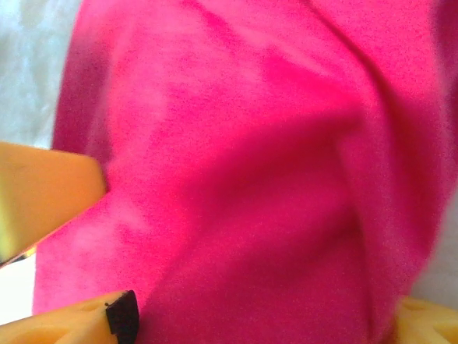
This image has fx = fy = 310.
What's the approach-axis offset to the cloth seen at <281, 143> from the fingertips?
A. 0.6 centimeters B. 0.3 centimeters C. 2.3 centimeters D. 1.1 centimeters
C
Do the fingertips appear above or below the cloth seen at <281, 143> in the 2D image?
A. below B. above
A
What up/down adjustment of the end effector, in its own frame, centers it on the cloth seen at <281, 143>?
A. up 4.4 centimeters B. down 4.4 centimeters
A
